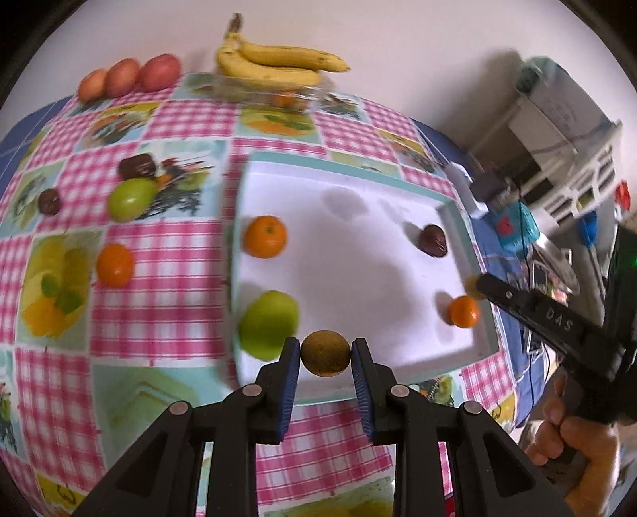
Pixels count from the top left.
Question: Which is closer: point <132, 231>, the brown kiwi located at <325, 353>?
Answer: The brown kiwi located at <325, 353>.

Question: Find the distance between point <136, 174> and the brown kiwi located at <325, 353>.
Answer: 23.2 cm.

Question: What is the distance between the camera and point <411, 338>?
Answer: 23.0 cm.

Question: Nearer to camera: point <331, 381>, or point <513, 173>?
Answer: Point <331, 381>.

